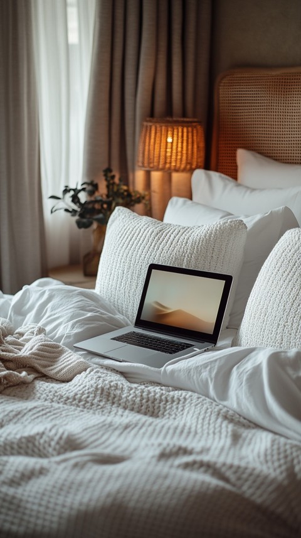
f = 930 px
Along the camera's viewing axis, the potted plant is 3.87m out.
Relative to the camera, the table lamp near [170, 156] sits at a depth of 3.88m.
The laptop keyboard sits 2.74m from the camera.
Between the laptop keyboard near [152, 342] and the laptop screen near [183, 301], the distance is 0.17m.
Along the camera's viewing axis, the laptop screen is 2.82m out.
